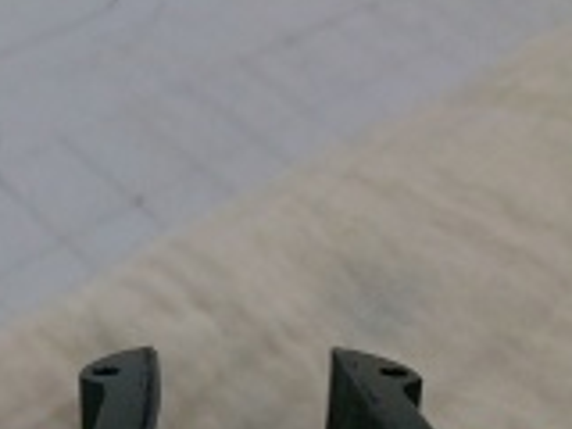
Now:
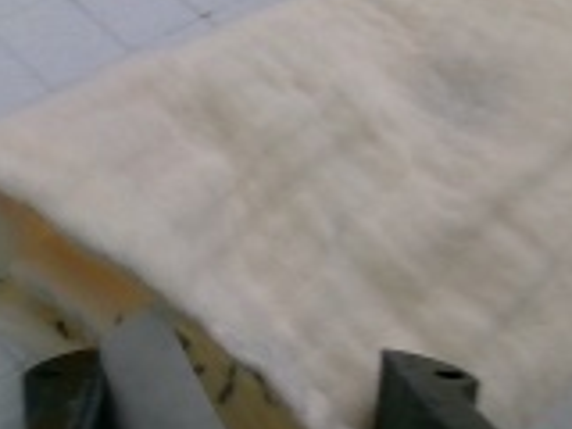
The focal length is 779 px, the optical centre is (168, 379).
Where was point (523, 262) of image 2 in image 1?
out of view
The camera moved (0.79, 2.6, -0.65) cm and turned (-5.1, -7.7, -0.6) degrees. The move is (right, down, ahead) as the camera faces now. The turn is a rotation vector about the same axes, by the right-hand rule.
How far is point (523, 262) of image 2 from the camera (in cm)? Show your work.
Match in image 1: out of view, so can't triangulate
Depth ≈ 9.9 cm
